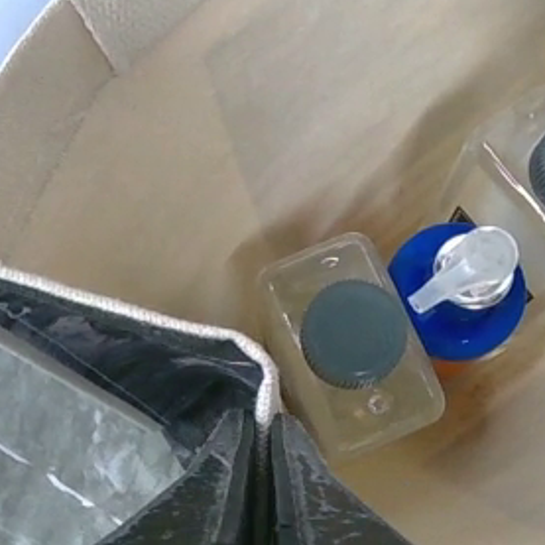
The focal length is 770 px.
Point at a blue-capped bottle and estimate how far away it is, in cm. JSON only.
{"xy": [457, 274], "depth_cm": 25.6}
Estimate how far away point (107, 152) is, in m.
0.201
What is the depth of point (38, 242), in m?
0.185
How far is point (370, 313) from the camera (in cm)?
25.3
